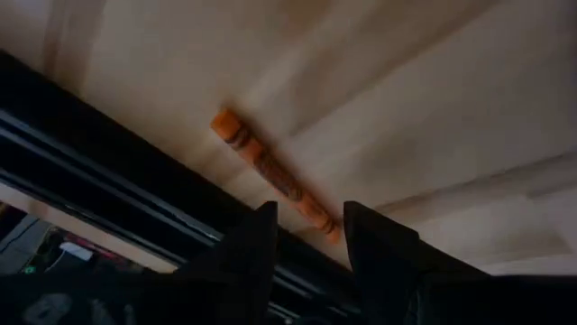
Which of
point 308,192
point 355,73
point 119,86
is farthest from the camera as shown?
point 308,192

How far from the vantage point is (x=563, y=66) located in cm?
7.1

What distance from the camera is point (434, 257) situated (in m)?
0.064

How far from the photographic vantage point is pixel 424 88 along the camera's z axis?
83 mm

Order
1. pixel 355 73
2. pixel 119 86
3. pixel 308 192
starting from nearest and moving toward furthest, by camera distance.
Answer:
1. pixel 355 73
2. pixel 119 86
3. pixel 308 192

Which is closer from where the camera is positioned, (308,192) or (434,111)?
(434,111)

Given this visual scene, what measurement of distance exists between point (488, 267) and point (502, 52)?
4.62 inches

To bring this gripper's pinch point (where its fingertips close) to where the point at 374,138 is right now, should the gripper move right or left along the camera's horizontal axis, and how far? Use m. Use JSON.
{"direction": "right", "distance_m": 0.019}

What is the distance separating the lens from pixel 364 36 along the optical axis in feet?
0.247

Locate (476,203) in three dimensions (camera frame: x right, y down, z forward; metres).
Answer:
(0.072, 0.015, 0.113)

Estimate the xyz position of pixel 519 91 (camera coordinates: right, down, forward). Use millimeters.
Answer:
(62, -20, 77)

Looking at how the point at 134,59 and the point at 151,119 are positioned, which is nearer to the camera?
the point at 134,59

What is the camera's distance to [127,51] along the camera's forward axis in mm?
94

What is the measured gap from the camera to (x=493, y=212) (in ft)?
0.376

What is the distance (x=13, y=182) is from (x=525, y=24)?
0.211m

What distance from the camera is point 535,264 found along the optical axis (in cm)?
13.5

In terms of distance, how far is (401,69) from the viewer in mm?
80

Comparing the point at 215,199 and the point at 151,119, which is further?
the point at 215,199

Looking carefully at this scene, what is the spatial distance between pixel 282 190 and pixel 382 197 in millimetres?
42

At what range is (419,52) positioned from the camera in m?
0.075

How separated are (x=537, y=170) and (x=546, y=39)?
0.154 feet

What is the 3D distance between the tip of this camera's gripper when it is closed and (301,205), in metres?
0.020

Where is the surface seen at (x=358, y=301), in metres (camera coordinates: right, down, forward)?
(0.042, 0.085, 0.181)

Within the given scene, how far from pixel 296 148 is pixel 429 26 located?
0.191ft

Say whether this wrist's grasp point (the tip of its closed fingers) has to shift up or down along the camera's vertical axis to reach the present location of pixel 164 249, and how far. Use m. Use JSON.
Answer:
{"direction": "down", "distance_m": 0.030}

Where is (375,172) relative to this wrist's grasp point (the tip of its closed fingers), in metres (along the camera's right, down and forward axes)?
(0.023, -0.016, 0.003)

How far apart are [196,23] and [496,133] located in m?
0.094
